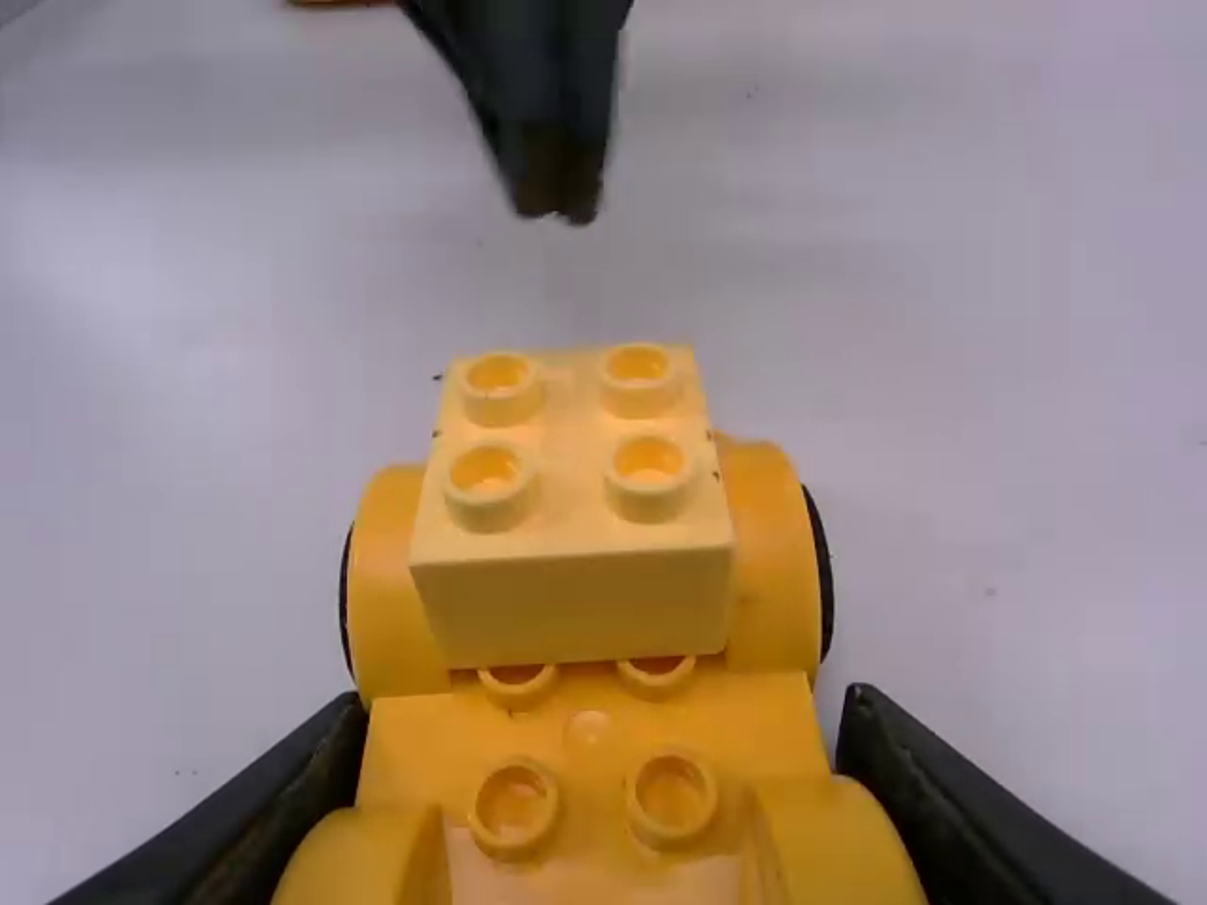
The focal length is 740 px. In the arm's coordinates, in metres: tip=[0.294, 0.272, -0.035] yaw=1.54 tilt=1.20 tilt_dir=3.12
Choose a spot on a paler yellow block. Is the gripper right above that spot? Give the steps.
Paler yellow block: at (576, 604)
Spot straight below the gripper: (611, 732)
Offset right in the picture ≈ -0.002 m
Offset up in the picture ≈ 0.001 m
Picture right, in the arm's axes = (cos(yaw), sin(yaw)) = (cos(1.54), sin(1.54)) = (0.031, 1.000)
Picture up, in the arm's axes = (-sin(yaw), cos(yaw)) = (-1.000, 0.031)
Move = offset right * picture right + offset up * picture up = -0.002 * (0.031, 1.000) + 0.001 * (-1.000, 0.031) = (-0.001, -0.002) m
Target = tip + move = (0.294, 0.272) + (-0.001, -0.002) = (0.293, 0.270) m
Distance to move = sqrt((-0.001)^2 + (-0.002)^2) = 0.002 m
Lined up (within 0.02 m)? 0.002 < 0.02, so yes
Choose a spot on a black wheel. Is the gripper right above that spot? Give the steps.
Black wheel: at (825, 575)
Spot straight below the gripper: (611, 732)
Offset right in the picture ≈ 0.029 m
Offset up in the picture ≈ 0.014 m
Picture right, in the arm's axes = (cos(yaw), sin(yaw)) = (cos(1.54), sin(1.54)) = (0.031, 1.000)
Picture up, in the arm's axes = (-sin(yaw), cos(yaw)) = (-1.000, 0.031)
Move = offset right * picture right + offset up * picture up = 0.029 * (0.031, 1.000) + 0.014 * (-1.000, 0.031) = (-0.013, 0.029) m
Target = tip + move = (0.294, 0.272) + (-0.013, 0.029) = (0.281, 0.301) m
Distance to move = sqrt((-0.013)^2 + 0.029^2) = 0.032 m
Lined up (within 0.02 m)? 0.032 >= 0.02, so no
